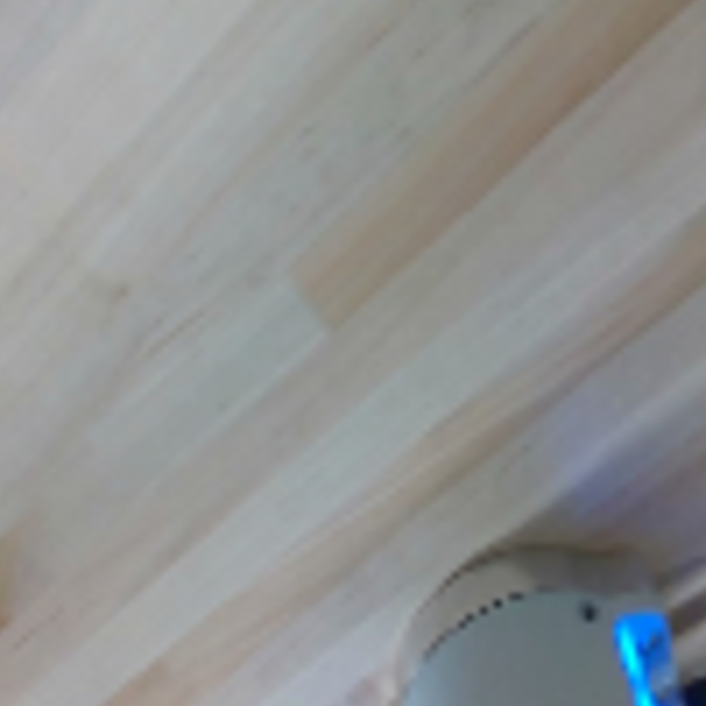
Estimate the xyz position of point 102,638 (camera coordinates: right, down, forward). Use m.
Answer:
(-0.132, 0.113, 0.469)

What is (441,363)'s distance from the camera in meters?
0.398

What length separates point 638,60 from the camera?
12.88 inches

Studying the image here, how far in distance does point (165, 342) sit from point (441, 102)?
0.449 feet

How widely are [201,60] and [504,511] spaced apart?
24.9cm

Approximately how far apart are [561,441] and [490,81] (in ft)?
0.549

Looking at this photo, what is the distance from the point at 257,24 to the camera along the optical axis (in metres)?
0.300

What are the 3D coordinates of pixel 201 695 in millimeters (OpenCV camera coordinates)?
(-87, 148, 509)

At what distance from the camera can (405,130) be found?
330 millimetres

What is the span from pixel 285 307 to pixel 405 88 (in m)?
0.089

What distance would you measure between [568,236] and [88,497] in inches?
9.26

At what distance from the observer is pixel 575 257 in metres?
0.375

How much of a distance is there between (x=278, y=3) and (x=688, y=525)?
33.2cm

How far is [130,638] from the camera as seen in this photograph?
472 mm

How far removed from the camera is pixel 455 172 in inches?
13.51

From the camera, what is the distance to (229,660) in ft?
1.626

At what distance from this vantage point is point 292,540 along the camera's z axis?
1.472ft

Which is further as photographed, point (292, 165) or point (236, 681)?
point (236, 681)

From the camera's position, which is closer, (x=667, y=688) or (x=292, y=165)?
(x=292, y=165)

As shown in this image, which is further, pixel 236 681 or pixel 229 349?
pixel 236 681

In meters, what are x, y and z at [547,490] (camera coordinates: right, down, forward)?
(0.102, 0.054, 0.458)
